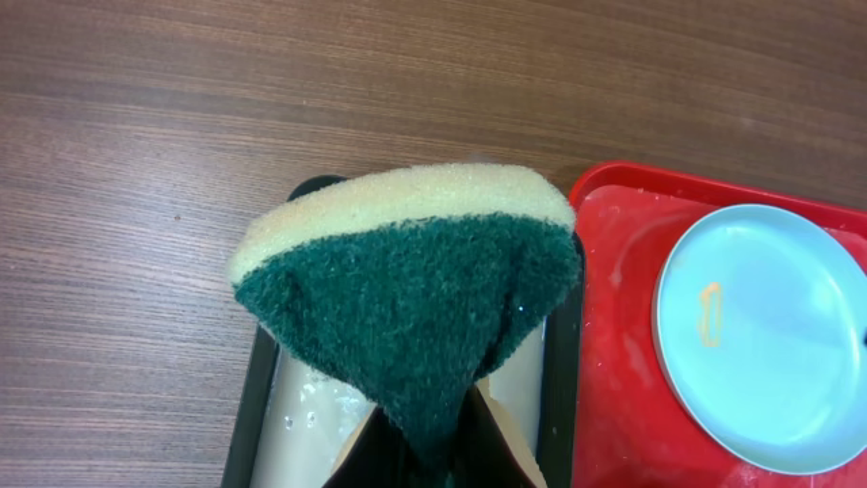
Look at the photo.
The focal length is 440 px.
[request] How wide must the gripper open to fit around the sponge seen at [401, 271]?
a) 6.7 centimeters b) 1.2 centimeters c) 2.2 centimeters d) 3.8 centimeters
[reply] d
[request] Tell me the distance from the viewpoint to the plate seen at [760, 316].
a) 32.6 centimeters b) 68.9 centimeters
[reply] a
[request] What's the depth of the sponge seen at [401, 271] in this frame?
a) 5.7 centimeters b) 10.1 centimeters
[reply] a
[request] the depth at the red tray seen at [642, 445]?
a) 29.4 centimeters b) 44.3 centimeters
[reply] a
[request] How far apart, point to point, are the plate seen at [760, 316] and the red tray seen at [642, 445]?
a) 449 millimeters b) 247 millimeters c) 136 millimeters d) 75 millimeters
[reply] c
